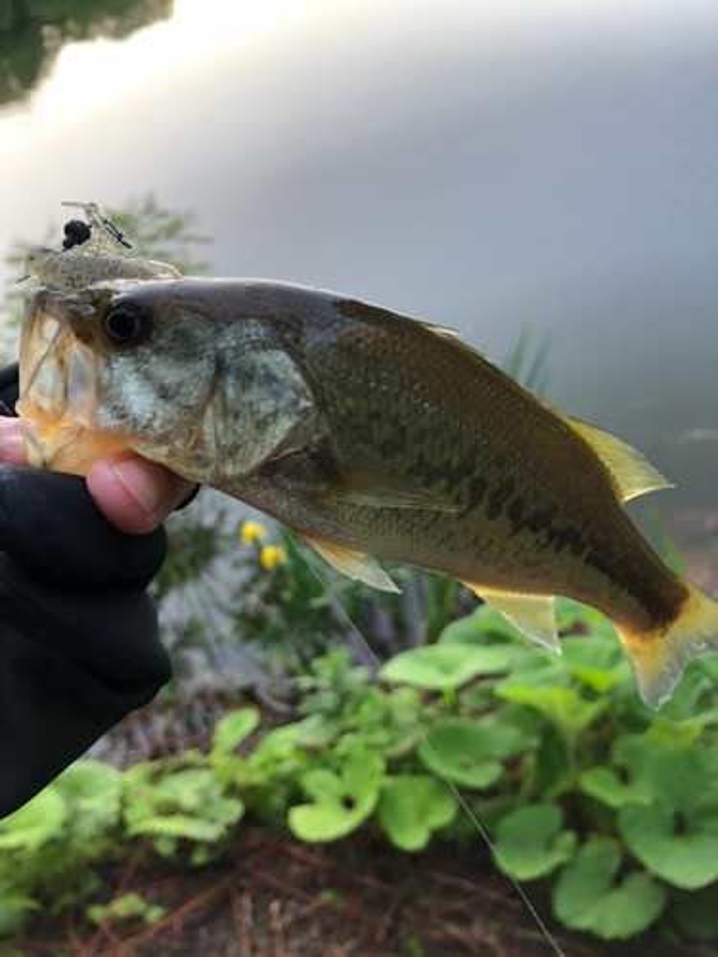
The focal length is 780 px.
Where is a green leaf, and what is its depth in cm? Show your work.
Pixel: (445, 665)
Opposite edges: (385, 670), (510, 659)
Apparent span = √((510 − 385)² + (670 − 659)²) = 125 px
Real span ≈ 11.0 cm
Distance = focal length × real span ÷ apparent span = 780 × 11.0 ÷ 125 = 68.6 cm
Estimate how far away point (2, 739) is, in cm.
43.8
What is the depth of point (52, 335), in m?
0.372
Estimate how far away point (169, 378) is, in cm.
37.9
